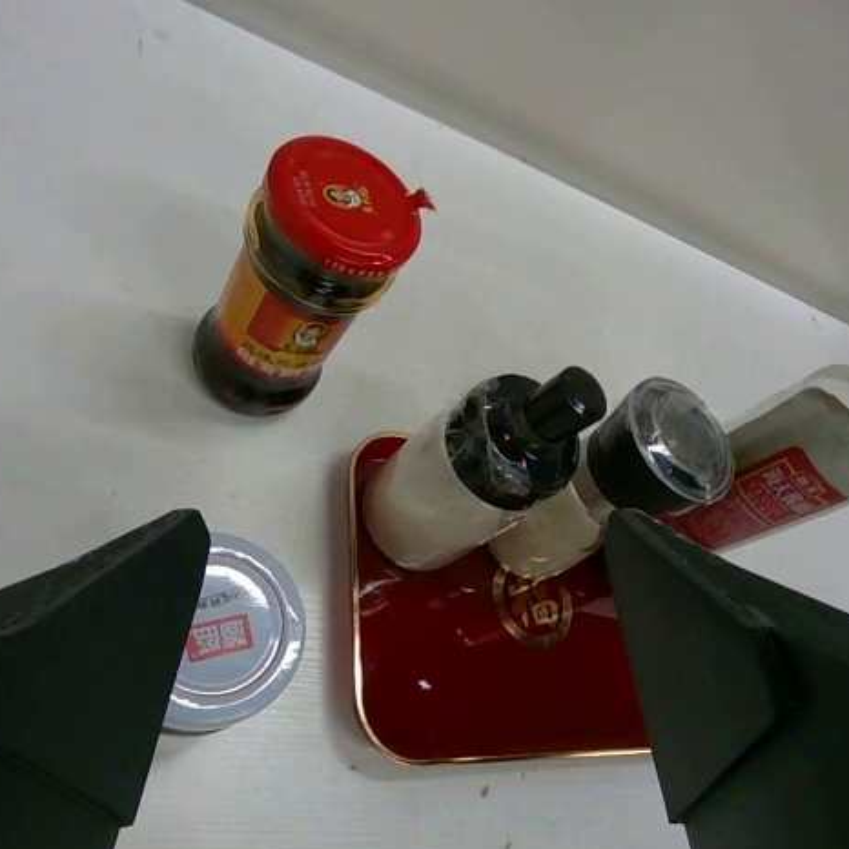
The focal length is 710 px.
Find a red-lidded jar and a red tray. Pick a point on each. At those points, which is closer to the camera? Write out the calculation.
Red-lidded jar: pixel (332, 219), depth ≈ 26.9 cm
Red tray: pixel (481, 665), depth ≈ 37.1 cm
Comparison: 26.9 < 37.1
Closer to the camera: red-lidded jar
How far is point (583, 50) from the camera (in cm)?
55.9
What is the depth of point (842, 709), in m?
0.06
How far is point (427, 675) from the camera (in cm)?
35.4
